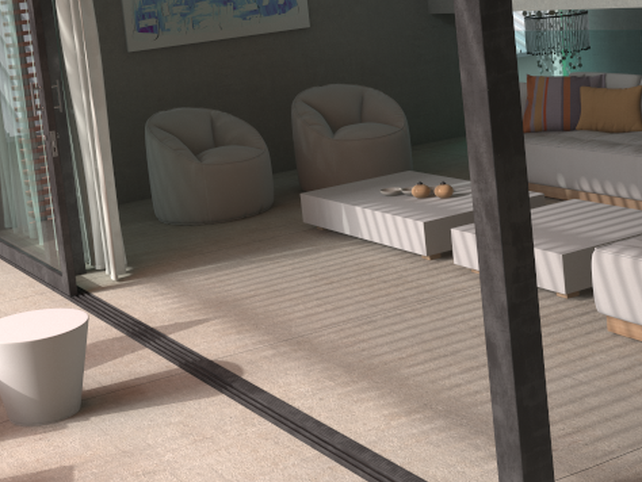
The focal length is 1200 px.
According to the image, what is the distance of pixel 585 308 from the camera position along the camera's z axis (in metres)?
5.92

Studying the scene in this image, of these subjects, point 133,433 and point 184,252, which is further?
point 184,252

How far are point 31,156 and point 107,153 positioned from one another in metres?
0.49

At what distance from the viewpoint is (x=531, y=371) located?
3739mm

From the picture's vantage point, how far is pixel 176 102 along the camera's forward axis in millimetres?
9915

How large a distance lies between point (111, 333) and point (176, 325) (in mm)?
352

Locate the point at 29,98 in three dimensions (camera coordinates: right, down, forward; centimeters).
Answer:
(-177, -86, 713)

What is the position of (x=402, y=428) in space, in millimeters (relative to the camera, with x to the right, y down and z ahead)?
(307, 702, 4692)

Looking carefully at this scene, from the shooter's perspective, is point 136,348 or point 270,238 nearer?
point 136,348

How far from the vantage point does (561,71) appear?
1045 centimetres

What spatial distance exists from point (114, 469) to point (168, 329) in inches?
65.5

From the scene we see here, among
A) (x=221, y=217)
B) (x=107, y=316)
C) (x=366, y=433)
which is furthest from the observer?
(x=221, y=217)

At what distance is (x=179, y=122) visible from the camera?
901 cm

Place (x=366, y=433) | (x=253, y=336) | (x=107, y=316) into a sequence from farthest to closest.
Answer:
1. (x=107, y=316)
2. (x=253, y=336)
3. (x=366, y=433)

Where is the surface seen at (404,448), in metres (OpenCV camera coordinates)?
(0.30, 0.75, 4.51)

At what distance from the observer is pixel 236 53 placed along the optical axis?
399 inches

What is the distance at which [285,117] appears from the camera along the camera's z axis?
10.5 m

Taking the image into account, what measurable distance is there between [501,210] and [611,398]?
1488mm

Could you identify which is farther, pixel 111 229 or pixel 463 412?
pixel 111 229

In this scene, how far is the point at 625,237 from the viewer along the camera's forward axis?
6145 millimetres

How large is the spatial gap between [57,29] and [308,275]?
7.22ft

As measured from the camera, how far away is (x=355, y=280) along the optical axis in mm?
6799

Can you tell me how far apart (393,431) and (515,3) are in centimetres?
612
